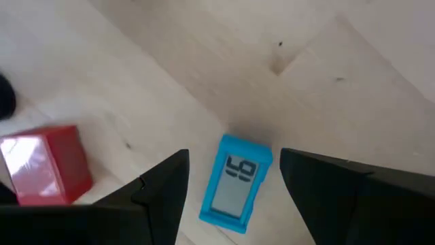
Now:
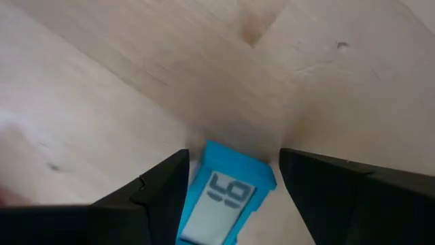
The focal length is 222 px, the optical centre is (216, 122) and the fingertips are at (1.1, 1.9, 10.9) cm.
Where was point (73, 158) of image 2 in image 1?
[142, 140]
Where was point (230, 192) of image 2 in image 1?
[242, 169]
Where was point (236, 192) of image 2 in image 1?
[246, 169]
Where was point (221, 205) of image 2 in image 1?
[237, 180]
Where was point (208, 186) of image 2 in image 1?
[226, 166]
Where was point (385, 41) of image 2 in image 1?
[370, 79]
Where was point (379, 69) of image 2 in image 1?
[366, 98]
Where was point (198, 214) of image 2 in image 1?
[222, 188]
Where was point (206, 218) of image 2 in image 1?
[227, 191]
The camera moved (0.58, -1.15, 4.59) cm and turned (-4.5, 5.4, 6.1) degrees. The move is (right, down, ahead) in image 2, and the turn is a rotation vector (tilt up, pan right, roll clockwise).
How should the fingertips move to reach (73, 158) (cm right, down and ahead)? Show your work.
In image 1: (142, 140)
Lens distortion: small
Corrected for the turn = (142, 140) rotated by (4.5, -5.4, -6.1) degrees = (120, 132)
Disparity in x = 120 - 73 = 47 px
Pixels from centre = 120 - 216 = -96 px
Depth = (focal length * move right - pixels from centre * move ahead) / disparity = (222 * 0.58 - (-96) * 4.59) / 47 = (128.76 - (-440.64)) / 47 = 569.4 / 47 = 12.1 cm
Right of the camera = (x - centre x) * depth / focal length = (73 - 216) * 12.1 / 222 = -7.8 cm
Down from the camera = (y - centre y) * depth / focal length = (158 - 122) * 12.1 / 222 = 2.0 cm
From the fingertips = (right, down, depth) - fingertips = (-7.8, 2.0, 12.1) - (1.1, 1.9, 10.9) = (-8.9, 0.1, 1.2) cm
Would closing now pinch that exact spot? no
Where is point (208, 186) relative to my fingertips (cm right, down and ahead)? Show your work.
In image 1: (226, 166)
Lens distortion: small
Corrected for the turn = (226, 166) rotated by (4.5, -5.4, -6.1) degrees = (209, 148)
Disparity in y = 148 - 186 = -38 px
Pixels from centre = 148 - 122 = 26 px
Depth = (focal length * move down - pixels from centre * move ahead) / disparity = (222 * (-1.15) - 26 * 4.59) / (-38) = (-255.3 - 119.34) / (-38) = -374.64 / (-38) = 9.9 cm
Right of the camera = (x - centre x) * depth / focal length = (208 - 216) * 9.9 / 222 = -0.4 cm
Down from the camera = (y - centre y) * depth / focal length = (186 - 122) * 9.9 / 222 = 2.9 cm
From the fingertips = (right, down, depth) - fingertips = (-0.4, 2.9, 9.9) - (1.1, 1.9, 10.9) = (-1.5, 1.0, -1.0) cm
Would closing now pinch that exact spot? yes
